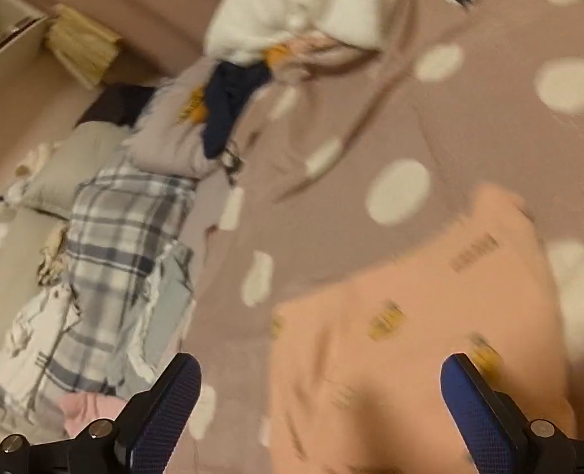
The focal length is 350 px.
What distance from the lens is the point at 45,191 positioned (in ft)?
3.26

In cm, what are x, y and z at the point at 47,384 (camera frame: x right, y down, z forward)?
(-53.3, 29.6, 55.9)

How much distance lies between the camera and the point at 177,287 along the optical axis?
598 mm

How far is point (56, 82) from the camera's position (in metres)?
1.26

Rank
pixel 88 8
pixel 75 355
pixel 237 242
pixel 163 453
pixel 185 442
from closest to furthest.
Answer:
pixel 163 453
pixel 185 442
pixel 237 242
pixel 75 355
pixel 88 8

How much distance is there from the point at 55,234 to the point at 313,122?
2.488 ft

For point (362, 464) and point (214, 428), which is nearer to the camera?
point (362, 464)

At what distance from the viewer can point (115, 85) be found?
1.30m

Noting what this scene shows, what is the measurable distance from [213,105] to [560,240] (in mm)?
699

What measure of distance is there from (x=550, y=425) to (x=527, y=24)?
39.1 cm

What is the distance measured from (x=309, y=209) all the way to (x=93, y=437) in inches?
13.95

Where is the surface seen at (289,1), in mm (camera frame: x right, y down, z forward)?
(-14, -398, 491)

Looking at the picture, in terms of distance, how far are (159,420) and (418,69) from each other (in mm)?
432

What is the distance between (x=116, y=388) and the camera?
56.5cm

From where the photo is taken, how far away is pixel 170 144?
2.768 ft

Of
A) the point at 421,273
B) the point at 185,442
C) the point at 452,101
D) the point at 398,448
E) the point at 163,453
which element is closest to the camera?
the point at 163,453

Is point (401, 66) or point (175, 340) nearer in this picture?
point (401, 66)

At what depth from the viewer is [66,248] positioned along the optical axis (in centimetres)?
75.5

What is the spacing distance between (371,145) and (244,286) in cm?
22.7

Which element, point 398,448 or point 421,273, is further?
point 421,273

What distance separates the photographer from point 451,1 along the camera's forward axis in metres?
0.37

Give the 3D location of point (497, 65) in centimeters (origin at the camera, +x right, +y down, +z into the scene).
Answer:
(19.8, -17.7, 27.3)

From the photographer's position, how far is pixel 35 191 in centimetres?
99.3
